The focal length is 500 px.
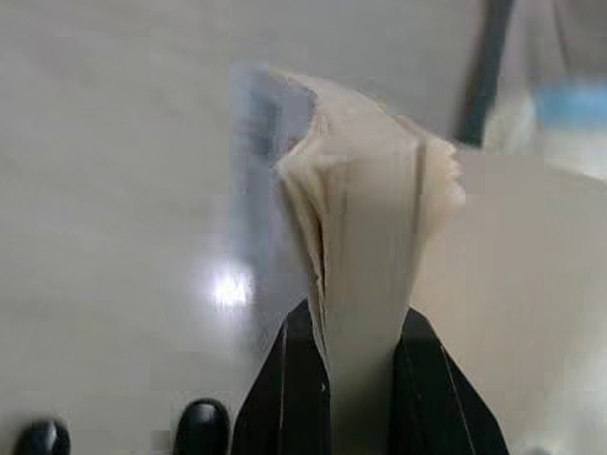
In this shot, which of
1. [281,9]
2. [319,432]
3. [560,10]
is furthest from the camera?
[281,9]

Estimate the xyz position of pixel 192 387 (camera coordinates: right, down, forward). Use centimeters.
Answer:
(-14.1, 20.4, 62.6)

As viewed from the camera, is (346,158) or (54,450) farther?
(54,450)

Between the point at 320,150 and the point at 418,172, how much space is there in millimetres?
14

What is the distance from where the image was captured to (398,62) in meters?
0.81

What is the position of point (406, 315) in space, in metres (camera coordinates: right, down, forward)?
(0.017, 0.015, 0.084)

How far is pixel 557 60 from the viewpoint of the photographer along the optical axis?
0.46 m

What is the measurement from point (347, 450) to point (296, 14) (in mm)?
817

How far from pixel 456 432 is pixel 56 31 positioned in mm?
895

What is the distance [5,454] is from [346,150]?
68.5cm

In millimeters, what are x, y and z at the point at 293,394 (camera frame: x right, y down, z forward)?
(-1, 23, 69)

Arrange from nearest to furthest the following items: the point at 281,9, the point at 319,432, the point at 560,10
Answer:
the point at 319,432 → the point at 560,10 → the point at 281,9

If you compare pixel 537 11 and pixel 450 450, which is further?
pixel 537 11

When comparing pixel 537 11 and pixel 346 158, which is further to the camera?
pixel 537 11

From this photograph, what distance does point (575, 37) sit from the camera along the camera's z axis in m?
0.45

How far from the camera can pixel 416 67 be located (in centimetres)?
80.7

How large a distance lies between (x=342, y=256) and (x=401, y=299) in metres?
0.01

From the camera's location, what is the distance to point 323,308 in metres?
0.07

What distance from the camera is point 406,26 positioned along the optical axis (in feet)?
2.69

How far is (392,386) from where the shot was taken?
78 millimetres

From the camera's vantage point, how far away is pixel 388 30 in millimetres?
816

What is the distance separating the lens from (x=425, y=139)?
7.0 centimetres
